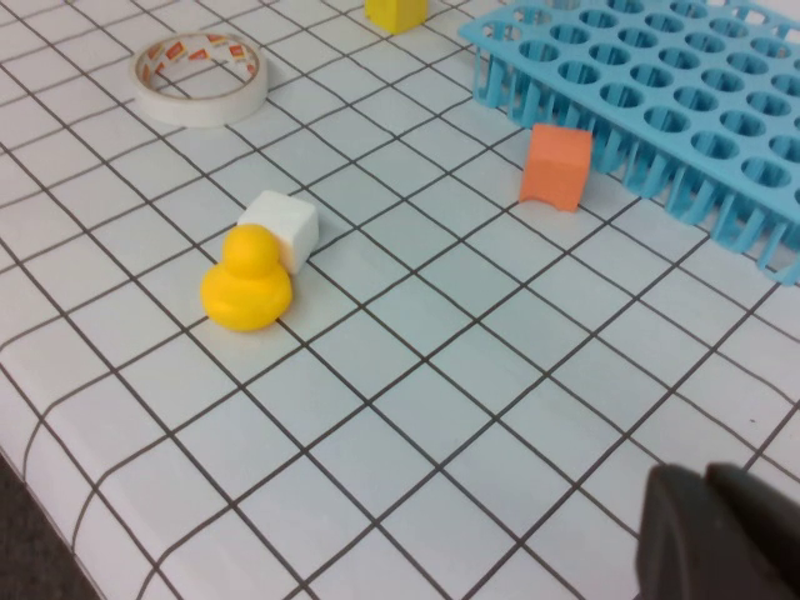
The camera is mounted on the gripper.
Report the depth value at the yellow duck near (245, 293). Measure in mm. 385 mm
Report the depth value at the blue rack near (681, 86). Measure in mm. 484 mm
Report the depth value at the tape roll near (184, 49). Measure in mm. 581 mm
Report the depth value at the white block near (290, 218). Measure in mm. 415 mm
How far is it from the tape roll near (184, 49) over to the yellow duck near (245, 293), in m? 0.29 m
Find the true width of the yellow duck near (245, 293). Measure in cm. 4 cm
